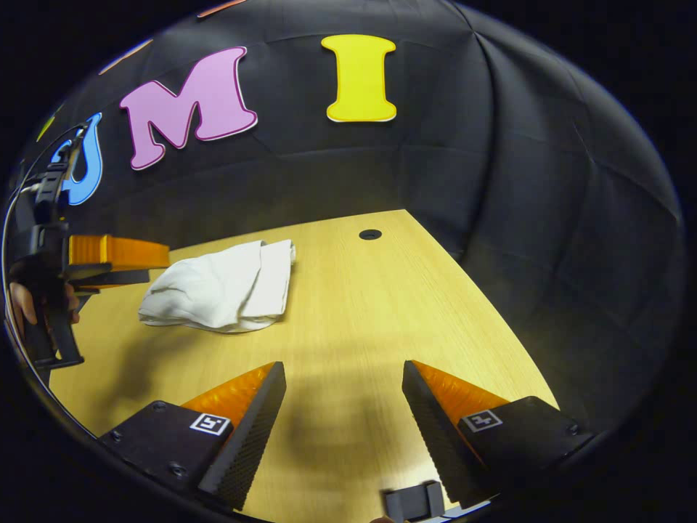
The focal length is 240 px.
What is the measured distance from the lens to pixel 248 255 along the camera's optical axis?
1.472 feet

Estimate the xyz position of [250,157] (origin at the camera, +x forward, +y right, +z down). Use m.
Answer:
(0.482, -0.236, -0.292)

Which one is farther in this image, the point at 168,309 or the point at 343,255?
the point at 343,255

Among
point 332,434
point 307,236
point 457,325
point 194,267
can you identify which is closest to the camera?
point 332,434

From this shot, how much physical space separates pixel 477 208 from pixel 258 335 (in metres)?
0.696

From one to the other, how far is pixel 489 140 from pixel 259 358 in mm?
800

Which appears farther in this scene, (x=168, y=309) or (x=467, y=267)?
(x=467, y=267)

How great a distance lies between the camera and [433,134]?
51.3cm

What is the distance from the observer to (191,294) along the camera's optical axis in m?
0.367

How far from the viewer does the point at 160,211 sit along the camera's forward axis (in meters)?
0.507

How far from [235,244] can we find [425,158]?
0.601 metres

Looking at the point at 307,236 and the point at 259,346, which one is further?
the point at 307,236

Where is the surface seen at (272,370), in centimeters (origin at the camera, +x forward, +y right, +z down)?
(12.9, -4.8, 7.9)

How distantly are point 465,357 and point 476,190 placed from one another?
22.54 inches

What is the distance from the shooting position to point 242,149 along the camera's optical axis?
461 mm

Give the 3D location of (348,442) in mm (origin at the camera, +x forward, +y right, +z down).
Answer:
(176, 3, 218)

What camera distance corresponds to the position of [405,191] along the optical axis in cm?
64.8

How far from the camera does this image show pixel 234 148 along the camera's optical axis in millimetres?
452

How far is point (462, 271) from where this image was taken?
16.11 inches

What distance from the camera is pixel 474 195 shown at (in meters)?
0.613

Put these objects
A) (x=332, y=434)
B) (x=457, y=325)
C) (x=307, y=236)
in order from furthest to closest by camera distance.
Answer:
(x=307, y=236) > (x=457, y=325) > (x=332, y=434)

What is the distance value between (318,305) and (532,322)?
67.8cm

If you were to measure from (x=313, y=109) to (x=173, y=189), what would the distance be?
0.437m
